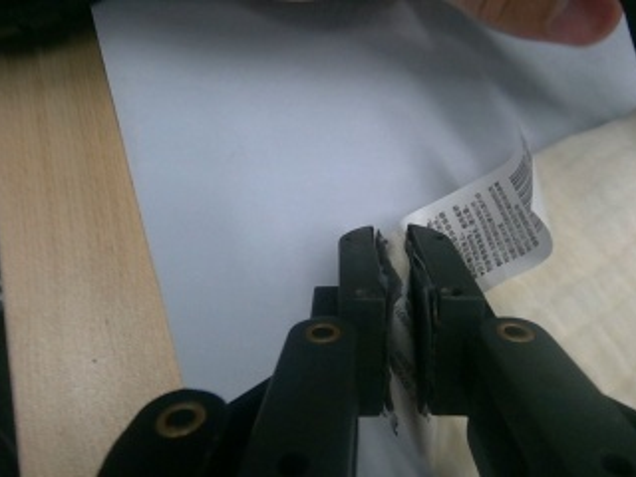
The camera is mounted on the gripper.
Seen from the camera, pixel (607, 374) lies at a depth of 11.6 centimetres.
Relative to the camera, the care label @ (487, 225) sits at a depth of 12.1 centimetres.
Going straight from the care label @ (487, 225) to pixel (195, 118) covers 10.1 centimetres.
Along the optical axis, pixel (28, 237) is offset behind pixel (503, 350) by 7.6 centimetres.
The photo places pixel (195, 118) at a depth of 14.8 centimetres.
